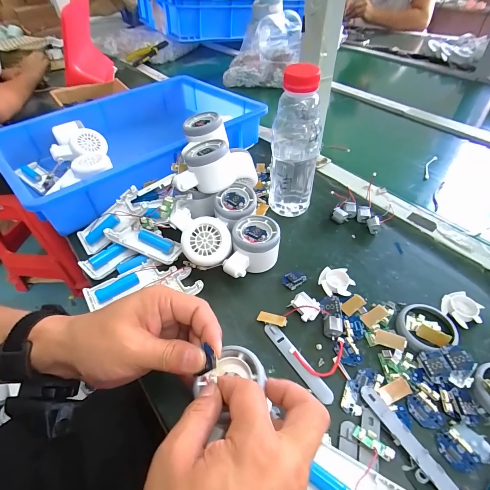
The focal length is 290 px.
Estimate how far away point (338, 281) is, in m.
0.35
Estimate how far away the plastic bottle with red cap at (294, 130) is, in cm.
39.9
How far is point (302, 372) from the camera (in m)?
0.29
